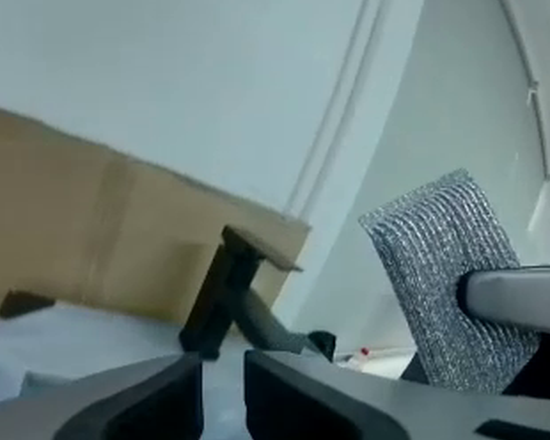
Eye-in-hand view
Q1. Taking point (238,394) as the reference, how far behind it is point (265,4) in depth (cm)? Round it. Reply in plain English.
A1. By about 4 cm.

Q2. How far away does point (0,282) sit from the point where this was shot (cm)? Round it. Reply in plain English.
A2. 22 cm from the camera.

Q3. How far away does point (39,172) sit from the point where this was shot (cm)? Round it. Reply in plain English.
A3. 23 cm, roughly.

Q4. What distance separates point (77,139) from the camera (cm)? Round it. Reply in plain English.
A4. About 25 cm from the camera.

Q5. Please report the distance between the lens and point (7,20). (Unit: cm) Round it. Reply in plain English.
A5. It's roughly 17 cm from the lens.

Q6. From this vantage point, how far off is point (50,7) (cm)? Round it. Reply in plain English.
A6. Somewhere near 20 cm.

